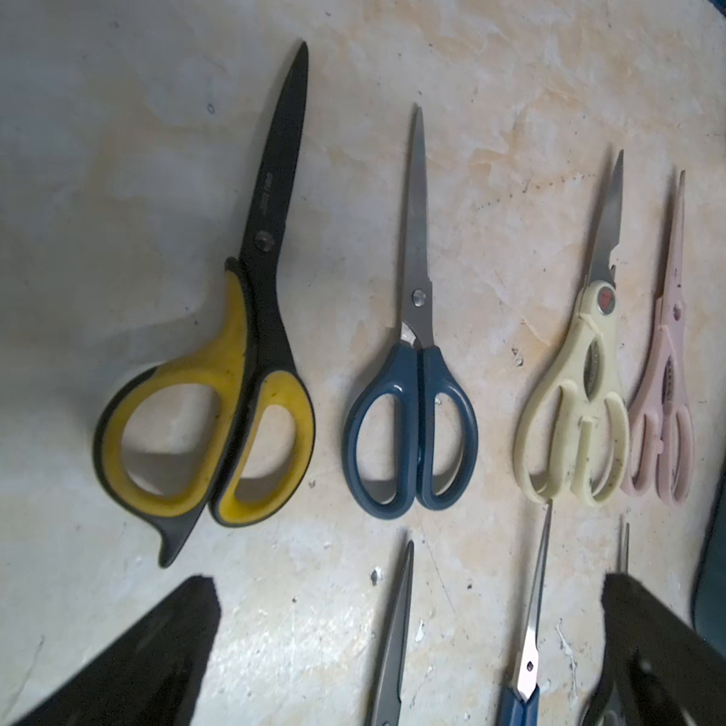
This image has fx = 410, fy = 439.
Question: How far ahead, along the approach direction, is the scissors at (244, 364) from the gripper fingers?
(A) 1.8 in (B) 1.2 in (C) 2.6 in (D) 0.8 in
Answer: C

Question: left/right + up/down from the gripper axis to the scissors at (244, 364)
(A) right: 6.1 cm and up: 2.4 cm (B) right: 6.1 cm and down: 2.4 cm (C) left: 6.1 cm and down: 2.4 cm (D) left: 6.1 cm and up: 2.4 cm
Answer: D

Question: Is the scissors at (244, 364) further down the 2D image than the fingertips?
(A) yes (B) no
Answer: B

